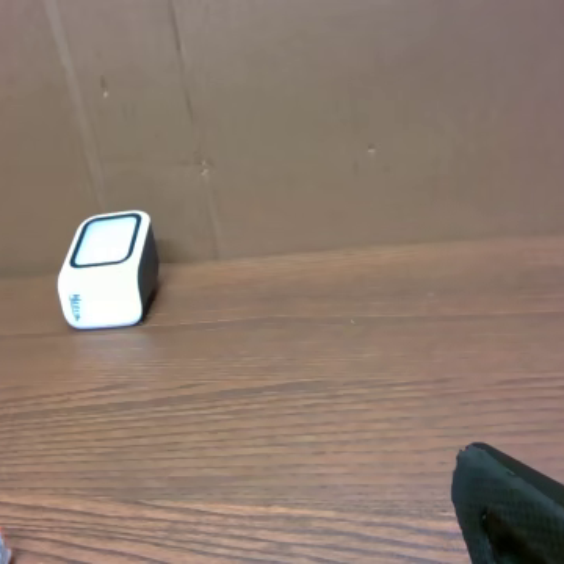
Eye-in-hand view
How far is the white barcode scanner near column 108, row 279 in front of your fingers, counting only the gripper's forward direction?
40 cm
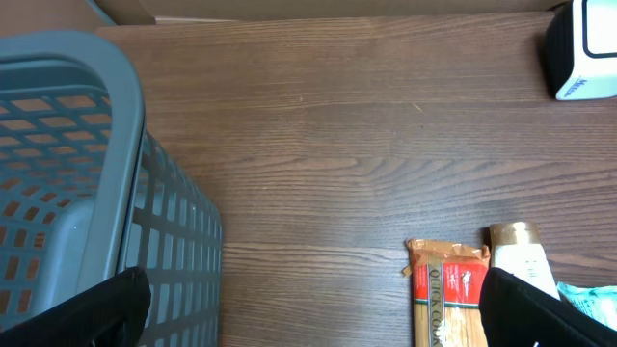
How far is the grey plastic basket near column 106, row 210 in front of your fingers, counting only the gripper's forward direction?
5 cm
